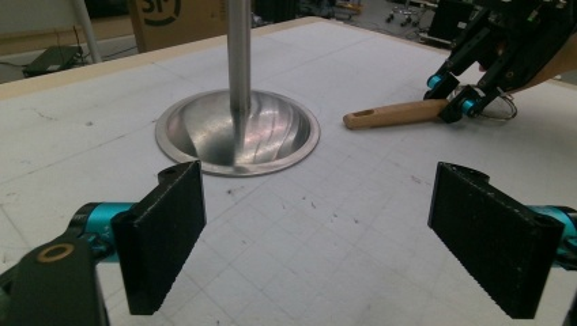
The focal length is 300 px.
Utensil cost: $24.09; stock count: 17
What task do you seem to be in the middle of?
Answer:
Handling a wooden-handled utensil near a metal stand
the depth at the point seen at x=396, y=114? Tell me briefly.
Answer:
The camera is 310 mm from the point seen at x=396, y=114.
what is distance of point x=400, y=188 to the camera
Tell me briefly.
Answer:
235 mm.
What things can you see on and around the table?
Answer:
Metal stand, wooden-handled utensil, robot grippers, cardboard box
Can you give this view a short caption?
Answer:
Robot grippers at a white work table
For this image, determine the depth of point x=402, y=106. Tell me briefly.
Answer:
About 312 mm from the camera.
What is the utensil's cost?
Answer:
$24.09
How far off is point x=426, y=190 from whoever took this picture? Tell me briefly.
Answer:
Point x=426, y=190 sits about 235 mm away.
